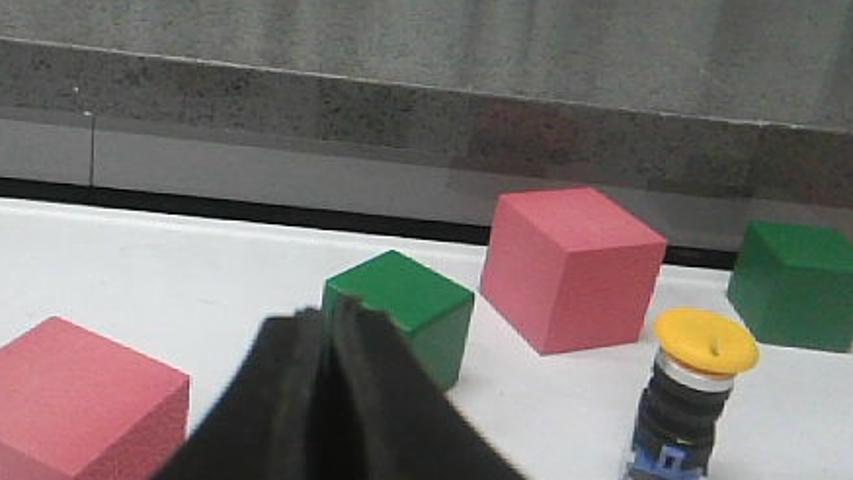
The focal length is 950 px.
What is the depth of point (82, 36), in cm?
53.8
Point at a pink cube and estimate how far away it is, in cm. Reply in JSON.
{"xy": [41, 436], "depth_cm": 29.5}
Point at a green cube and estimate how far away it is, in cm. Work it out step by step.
Pixel: (801, 283)
Endpoints: (795, 344), (808, 228)
Size in the image = √((808 − 795)² + (344 − 228)²) = 117 px
Actual size ≈ 6.4 cm
Distance = focal length × actual size / size in the image = 950 × 6.4 / 117 = 52.0 cm
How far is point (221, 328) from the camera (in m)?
0.463
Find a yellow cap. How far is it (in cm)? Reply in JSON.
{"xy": [705, 342], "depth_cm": 35.9}
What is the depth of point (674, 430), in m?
0.369
